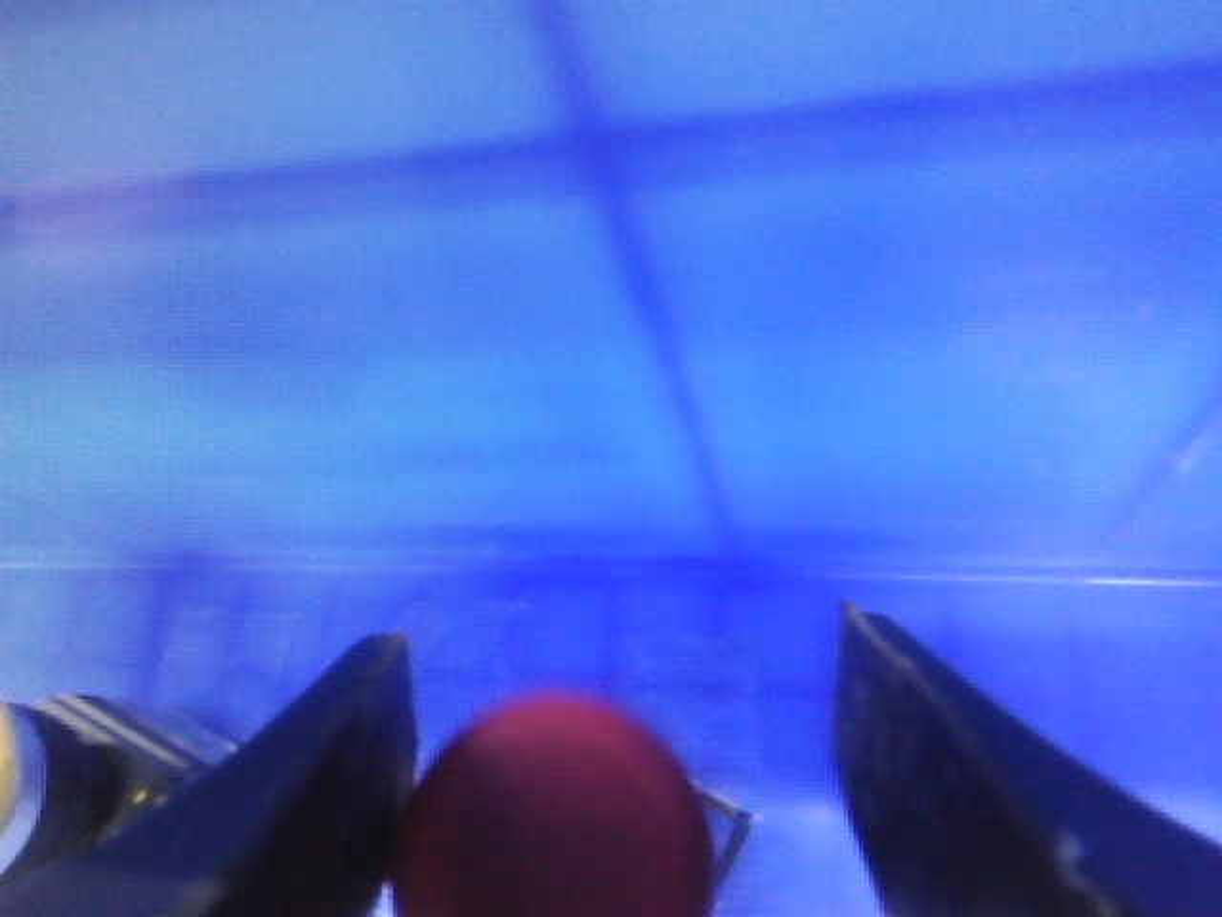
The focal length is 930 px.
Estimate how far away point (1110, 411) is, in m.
0.13
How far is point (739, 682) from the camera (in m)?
0.18
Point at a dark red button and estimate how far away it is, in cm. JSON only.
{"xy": [554, 801], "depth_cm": 10.0}
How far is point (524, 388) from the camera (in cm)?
13.5
